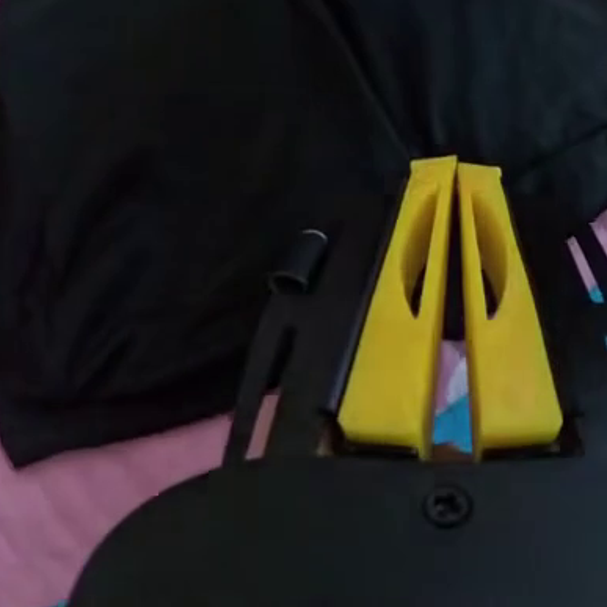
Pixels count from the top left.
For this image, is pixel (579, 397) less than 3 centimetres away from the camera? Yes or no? no
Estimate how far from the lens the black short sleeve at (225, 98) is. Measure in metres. Its depth is about 0.217 metres.
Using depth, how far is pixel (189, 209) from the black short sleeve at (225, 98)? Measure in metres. Best guess: 0.062 metres.
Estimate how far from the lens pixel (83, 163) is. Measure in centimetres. I'd say 21.8 centimetres.
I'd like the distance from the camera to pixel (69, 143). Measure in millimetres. It's roughly 220 millimetres from the lens.
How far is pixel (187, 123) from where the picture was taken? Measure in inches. Approximately 8.5 inches.
